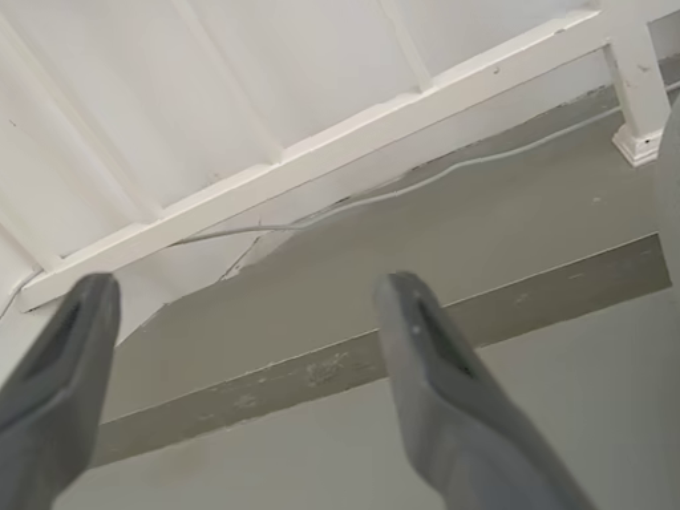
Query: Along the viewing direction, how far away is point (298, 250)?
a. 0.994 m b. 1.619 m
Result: a
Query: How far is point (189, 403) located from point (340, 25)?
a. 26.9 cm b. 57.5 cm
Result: b
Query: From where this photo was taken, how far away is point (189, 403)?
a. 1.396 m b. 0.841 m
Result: b
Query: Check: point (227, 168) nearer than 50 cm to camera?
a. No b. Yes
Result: a
